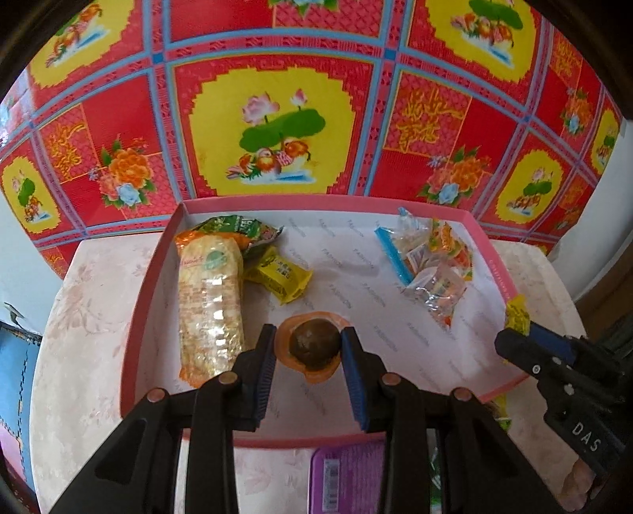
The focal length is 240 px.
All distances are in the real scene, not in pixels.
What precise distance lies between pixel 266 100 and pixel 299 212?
3.87 inches

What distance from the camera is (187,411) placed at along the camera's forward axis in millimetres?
65

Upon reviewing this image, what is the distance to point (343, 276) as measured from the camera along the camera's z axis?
181 mm

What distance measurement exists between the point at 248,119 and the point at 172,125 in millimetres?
55

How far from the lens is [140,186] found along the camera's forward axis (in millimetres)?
160

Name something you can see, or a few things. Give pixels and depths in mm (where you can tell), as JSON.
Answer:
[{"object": "long rice cracker pack", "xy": [210, 305], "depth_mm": 125}, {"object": "round brown snack", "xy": [315, 350], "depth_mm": 109}, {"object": "purple tin", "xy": [348, 475], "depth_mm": 88}, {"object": "green packet", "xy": [237, 228]}, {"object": "yellow packet", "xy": [282, 277], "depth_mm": 156}, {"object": "pink box", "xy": [137, 327], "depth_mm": 115}]

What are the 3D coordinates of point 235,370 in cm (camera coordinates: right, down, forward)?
(-2.7, 3.8, 8.4)

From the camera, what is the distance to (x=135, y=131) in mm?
122

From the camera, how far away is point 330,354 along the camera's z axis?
0.361 feet

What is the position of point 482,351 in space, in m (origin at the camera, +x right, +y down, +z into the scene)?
(0.141, 0.066, 0.148)

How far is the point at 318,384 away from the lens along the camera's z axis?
0.133m

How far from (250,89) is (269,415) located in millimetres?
198

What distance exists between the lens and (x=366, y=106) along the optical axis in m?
0.134

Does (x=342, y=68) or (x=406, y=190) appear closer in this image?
(x=342, y=68)

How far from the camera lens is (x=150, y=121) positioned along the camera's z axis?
12.0 centimetres

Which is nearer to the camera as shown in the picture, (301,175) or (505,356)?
(505,356)

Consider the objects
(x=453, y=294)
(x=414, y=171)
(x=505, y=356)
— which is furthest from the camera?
(x=414, y=171)

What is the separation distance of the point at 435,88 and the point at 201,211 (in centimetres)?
20.8
